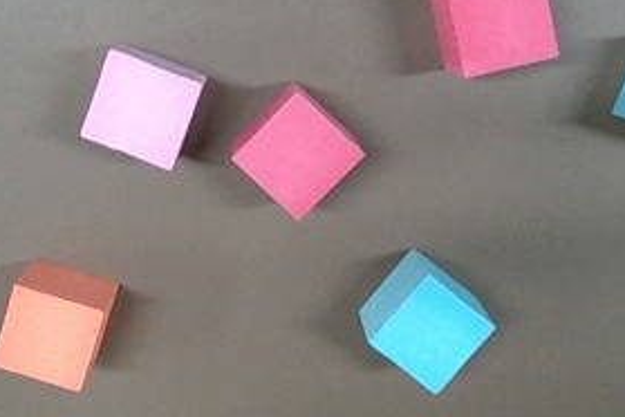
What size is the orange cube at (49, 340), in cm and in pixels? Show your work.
Real size ≈ 7.6 cm
Edge pixels: (38, 380), (71, 270)
Size in the image = √((71 − 38)² + (380 − 270)²) = 115 px
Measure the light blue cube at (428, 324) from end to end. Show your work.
Real size ≈ 7.8 cm
Edge pixels: (380, 284), (469, 359)
Size in the image = √((469 − 380)² + (359 − 284)²) = 116 px
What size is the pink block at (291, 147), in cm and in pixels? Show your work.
Real size ≈ 6.3 cm
Edge pixels: (260, 117), (333, 187)
Size in the image = √((333 − 260)² + (187 − 117)²) = 101 px
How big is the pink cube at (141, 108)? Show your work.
Real size ≈ 6.2 cm
Edge pixels: (126, 152), (159, 59)
Size in the image = √((159 − 126)² + (152 − 59)²) = 99 px
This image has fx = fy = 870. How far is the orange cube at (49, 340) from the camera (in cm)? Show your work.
Distance = focal length × real size ÷ size in the image = 870 × 7.6 ÷ 115 = 57.5 cm
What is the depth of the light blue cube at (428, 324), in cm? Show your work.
Distance = focal length × real size ÷ size in the image = 870 × 7.8 ÷ 116 = 58.5 cm
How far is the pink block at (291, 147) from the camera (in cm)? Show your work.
Distance = focal length × real size ÷ size in the image = 870 × 6.3 ÷ 101 = 54.3 cm
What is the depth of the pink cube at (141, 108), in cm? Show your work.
Distance = focal length × real size ÷ size in the image = 870 × 6.2 ÷ 99 = 54.5 cm
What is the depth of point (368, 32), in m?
0.59
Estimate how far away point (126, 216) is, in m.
0.62
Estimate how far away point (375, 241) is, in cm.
61.7
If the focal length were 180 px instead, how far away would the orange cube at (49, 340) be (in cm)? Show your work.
Distance = focal length × real size ÷ size in the image = 180 × 7.6 ÷ 115 = 11.9 cm
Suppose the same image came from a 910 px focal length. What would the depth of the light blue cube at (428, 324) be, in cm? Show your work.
Distance = focal length × real size ÷ size in the image = 910 × 7.8 ÷ 116 = 61.2 cm
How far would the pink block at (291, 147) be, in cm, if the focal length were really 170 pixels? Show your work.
Distance = focal length × real size ÷ size in the image = 170 × 6.3 ÷ 101 = 10.6 cm
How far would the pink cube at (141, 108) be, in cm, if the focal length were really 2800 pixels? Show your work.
Distance = focal length × real size ÷ size in the image = 2800 × 6.2 ÷ 99 = 175.4 cm
